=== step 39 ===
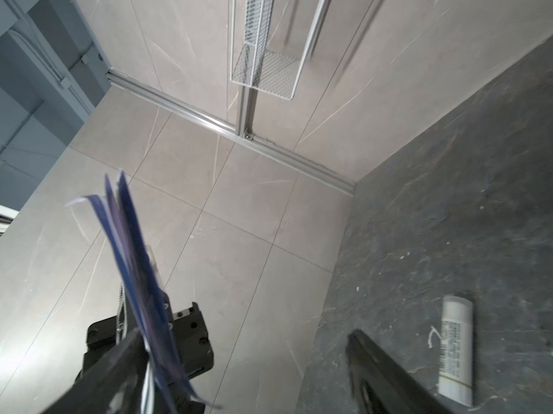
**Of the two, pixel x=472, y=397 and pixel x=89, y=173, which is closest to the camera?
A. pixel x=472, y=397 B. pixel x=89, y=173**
A. pixel x=472, y=397

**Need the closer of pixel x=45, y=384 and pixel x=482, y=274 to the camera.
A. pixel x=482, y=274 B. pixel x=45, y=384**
A. pixel x=482, y=274

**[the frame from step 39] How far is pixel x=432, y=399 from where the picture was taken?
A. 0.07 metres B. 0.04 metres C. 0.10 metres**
A. 0.07 metres

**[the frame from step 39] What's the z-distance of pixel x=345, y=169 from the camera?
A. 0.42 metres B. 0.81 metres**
B. 0.81 metres

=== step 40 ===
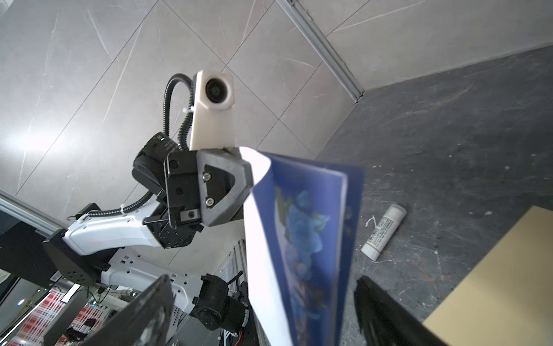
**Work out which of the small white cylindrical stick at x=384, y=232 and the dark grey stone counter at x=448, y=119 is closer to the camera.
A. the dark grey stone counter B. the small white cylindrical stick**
B. the small white cylindrical stick

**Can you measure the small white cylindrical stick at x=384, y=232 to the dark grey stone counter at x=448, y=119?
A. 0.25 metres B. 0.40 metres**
A. 0.25 metres

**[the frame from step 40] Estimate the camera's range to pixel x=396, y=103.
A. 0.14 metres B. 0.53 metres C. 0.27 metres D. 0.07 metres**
B. 0.53 metres

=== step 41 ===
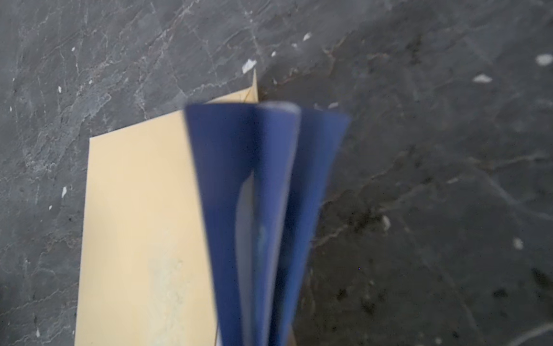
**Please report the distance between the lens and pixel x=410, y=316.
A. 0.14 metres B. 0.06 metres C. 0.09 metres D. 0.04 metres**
C. 0.09 metres

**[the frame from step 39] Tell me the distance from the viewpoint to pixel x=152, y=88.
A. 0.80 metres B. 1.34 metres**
A. 0.80 metres

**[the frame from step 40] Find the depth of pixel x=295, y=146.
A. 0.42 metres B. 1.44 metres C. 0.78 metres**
C. 0.78 metres

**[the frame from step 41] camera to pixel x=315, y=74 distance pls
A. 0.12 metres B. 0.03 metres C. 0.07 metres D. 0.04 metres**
A. 0.12 metres

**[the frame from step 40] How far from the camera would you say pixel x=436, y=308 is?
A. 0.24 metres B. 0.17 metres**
A. 0.24 metres

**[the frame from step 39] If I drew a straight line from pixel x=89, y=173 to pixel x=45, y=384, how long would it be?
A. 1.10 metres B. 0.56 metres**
B. 0.56 metres

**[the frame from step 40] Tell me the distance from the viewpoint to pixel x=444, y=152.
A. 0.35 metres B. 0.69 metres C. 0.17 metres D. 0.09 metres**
A. 0.35 metres

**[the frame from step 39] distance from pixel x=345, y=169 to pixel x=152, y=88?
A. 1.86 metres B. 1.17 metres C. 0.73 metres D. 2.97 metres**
C. 0.73 metres

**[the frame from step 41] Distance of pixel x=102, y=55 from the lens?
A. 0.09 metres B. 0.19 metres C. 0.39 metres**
B. 0.19 metres

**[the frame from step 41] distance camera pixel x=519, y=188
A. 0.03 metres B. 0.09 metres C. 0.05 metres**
B. 0.09 metres

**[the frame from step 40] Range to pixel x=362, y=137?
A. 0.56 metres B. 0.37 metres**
A. 0.56 metres

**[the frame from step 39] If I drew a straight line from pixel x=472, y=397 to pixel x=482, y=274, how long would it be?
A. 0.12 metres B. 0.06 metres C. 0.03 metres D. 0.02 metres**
A. 0.12 metres

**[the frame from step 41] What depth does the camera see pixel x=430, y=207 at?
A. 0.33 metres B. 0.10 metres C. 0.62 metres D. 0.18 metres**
B. 0.10 metres

